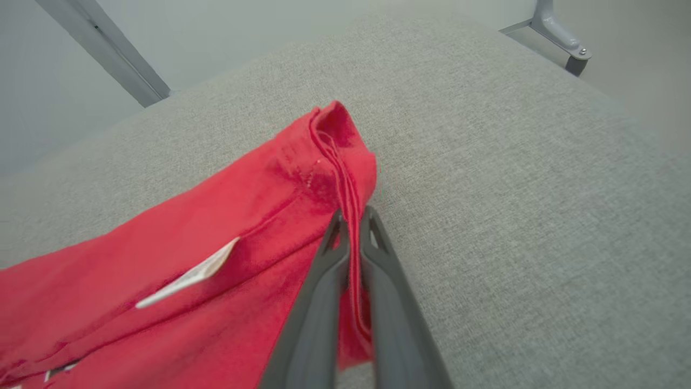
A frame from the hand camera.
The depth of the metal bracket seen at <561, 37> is 674 millimetres.
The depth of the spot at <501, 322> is 122 millimetres.
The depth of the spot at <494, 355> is 116 millimetres.
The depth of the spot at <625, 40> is 691 millimetres.
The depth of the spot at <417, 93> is 214 millimetres.
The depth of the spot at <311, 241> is 141 millimetres.
